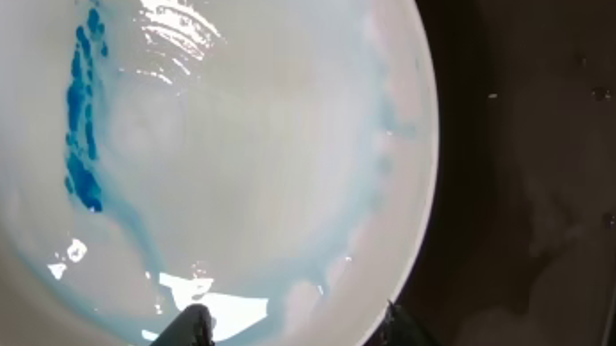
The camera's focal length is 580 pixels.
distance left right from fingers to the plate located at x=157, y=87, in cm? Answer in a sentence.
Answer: For the fingers to line up with the plate located at x=157, y=87, the hand should shift 4 centimeters left.
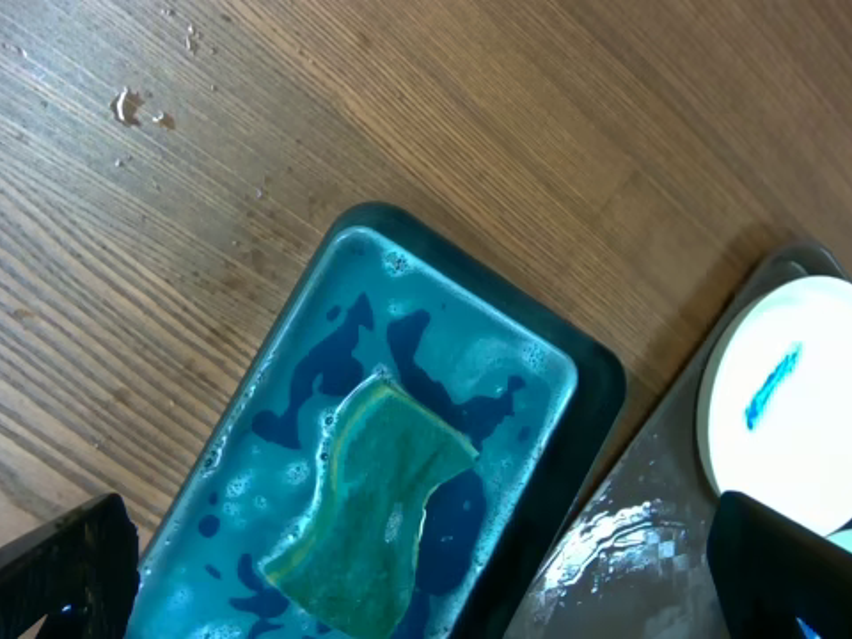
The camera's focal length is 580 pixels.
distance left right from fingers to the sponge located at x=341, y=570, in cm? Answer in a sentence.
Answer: For the fingers to line up with the sponge located at x=341, y=570, the hand should shift 4 centimeters left.
